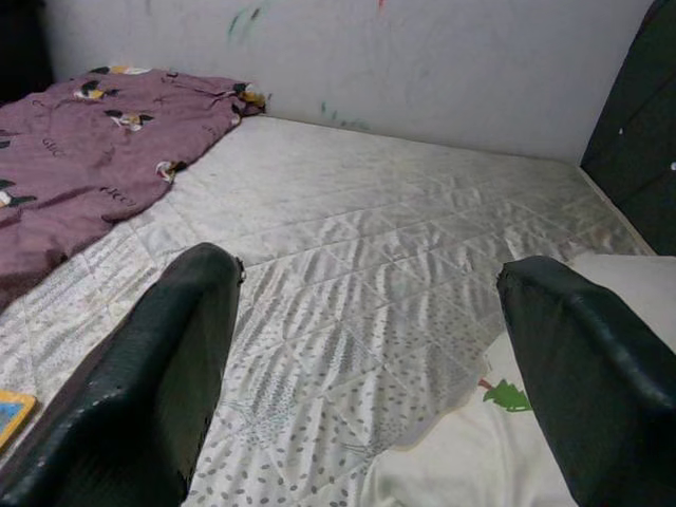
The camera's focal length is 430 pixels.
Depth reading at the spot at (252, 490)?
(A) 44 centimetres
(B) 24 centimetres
(A)

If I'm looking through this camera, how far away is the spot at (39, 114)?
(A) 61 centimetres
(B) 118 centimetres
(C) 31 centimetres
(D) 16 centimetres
(B)

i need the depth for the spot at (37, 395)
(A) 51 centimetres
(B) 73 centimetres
(A)

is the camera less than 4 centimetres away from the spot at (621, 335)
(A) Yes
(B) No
(B)

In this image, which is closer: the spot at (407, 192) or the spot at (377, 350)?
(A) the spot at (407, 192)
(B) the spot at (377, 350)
(B)

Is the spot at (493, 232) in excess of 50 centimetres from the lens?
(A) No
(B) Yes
(B)

